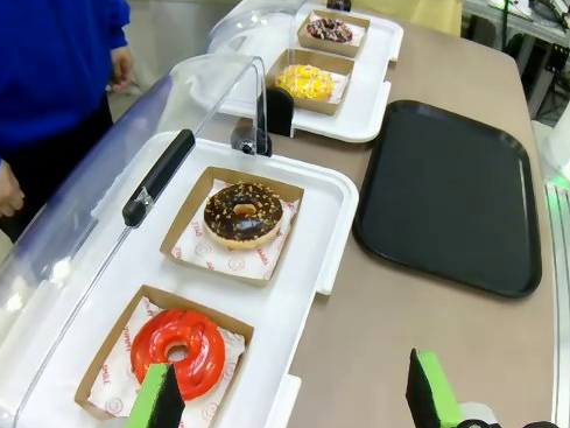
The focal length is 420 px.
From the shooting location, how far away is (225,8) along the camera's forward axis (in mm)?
1111

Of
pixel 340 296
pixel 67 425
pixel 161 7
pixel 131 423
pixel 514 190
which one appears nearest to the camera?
pixel 131 423

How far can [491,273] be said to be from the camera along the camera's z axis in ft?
1.630

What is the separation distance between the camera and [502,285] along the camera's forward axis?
1.595ft

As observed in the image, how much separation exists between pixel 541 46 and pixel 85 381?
6.695ft

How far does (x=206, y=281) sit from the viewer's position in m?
0.464

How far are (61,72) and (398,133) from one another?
1.829 feet

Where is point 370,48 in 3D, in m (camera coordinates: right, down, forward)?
(0.180, -0.348, 0.832)

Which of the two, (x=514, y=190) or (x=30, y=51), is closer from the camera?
(x=30, y=51)

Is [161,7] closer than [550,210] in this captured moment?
No

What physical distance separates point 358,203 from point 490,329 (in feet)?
0.756

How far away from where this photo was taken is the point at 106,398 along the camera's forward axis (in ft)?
1.193

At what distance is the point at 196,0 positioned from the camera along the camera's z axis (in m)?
1.104

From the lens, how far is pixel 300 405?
1.258ft

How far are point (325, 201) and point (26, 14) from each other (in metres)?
0.510

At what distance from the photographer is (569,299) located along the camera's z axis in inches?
24.49

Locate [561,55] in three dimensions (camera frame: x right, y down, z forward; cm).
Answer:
(123.3, -71.9, 150.8)
